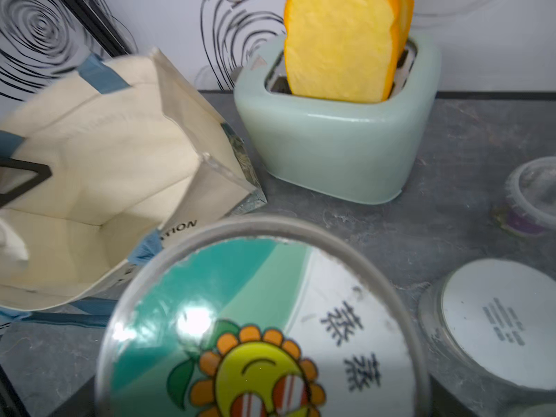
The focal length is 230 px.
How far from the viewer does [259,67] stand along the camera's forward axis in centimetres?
29.2

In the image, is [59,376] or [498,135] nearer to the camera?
[498,135]

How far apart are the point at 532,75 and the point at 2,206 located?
711 millimetres

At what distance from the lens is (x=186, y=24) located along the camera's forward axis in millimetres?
499

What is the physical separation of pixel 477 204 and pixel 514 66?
7.92 inches

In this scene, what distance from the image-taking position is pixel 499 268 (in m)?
0.201

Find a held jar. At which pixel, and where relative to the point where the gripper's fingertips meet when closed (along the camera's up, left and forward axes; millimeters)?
(258, 325), offset (24, -2, -40)

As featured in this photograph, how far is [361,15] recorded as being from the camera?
0.190 meters

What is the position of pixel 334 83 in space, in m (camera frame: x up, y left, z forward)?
(0.118, -0.056, 0.241)

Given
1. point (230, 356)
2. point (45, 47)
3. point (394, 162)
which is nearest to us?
point (230, 356)

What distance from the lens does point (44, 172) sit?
0.968 ft

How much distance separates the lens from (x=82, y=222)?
0.394 meters

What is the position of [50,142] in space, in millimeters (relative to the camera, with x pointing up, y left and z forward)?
(84, 309, 291)

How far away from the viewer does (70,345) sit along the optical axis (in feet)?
1.339

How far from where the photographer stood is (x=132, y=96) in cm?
28.0

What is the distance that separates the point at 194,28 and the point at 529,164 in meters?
0.599

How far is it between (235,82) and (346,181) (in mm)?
424

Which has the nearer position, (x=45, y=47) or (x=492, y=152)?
(x=492, y=152)
